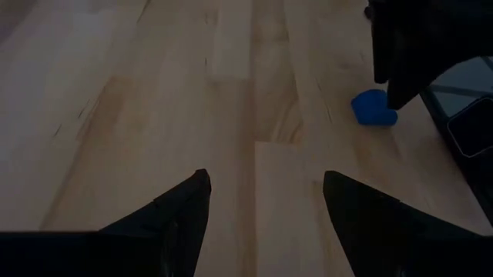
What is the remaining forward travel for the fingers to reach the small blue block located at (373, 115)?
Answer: 13.3cm
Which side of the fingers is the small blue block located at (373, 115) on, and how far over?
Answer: right: 10.8cm
